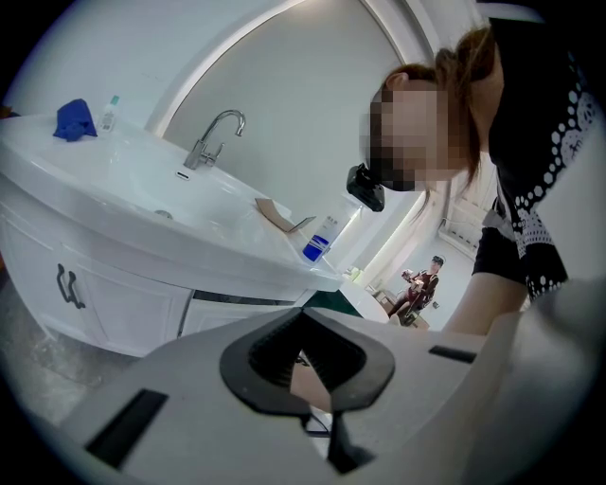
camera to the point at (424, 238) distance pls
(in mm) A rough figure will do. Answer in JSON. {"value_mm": 2573}
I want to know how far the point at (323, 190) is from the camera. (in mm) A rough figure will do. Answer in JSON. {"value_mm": 1062}
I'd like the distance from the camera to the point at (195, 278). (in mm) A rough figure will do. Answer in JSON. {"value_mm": 234}
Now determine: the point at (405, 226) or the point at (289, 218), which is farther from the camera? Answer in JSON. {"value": "point at (405, 226)"}
